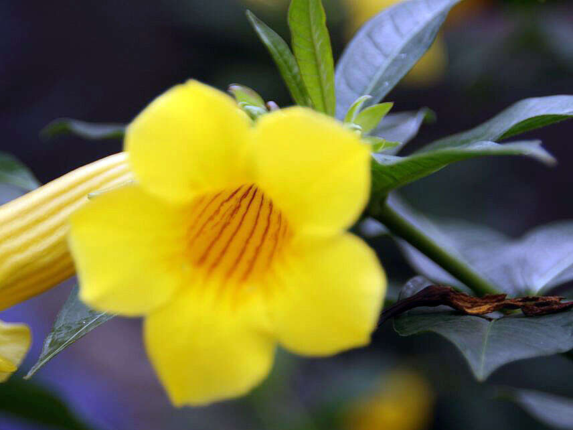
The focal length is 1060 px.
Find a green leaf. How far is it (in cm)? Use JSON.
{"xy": [440, 159], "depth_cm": 23.5}
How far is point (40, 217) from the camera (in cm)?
25.6
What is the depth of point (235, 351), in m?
0.213
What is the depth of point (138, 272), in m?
0.217
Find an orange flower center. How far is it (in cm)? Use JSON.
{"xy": [236, 234], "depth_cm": 24.6}
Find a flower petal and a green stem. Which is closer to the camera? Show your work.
Flower petal: at (126, 250), depth ≈ 21.7 cm
Green stem: at (432, 250), depth ≈ 27.2 cm
Comparison: 21.7 < 27.2
Answer: flower petal
